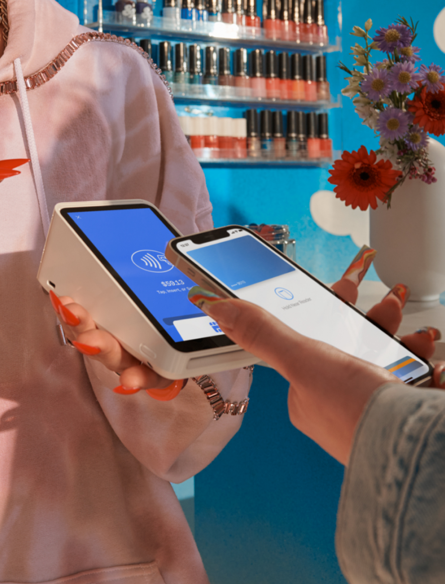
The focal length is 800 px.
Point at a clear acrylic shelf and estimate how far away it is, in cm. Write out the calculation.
Location: (203, 33)
Edge pixels: (89, 23), (340, 49)
Size in pixels = √((340 - 89)² + (49 - 23)²) = 252 px
Physical size ≈ 36.0 cm
Depth = focal length · physical size / size in pixels = 800 · 36.0 / 252 = 114.3 cm
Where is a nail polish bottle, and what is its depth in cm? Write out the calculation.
Location: (257, 74)
Edge pixels: (256, 48), (259, 97)
Size in pixels = √((259 - 256)² + (97 - 48)²) = 49 px
Physical size ≈ 7.3 cm
Depth = focal length · physical size / size in pixels = 800 · 7.3 / 49 = 119.2 cm
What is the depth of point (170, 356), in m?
0.351
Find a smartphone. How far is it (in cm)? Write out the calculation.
Location: (289, 295)
Edge pixels: (181, 237), (431, 372)
Size in pixels = √((431 - 181)² + (372 - 237)²) = 284 px
Physical size ≈ 13.3 cm
Depth = focal length · physical size / size in pixels = 800 · 13.3 / 284 = 37.5 cm
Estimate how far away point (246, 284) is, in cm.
37.0
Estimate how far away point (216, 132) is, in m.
1.168
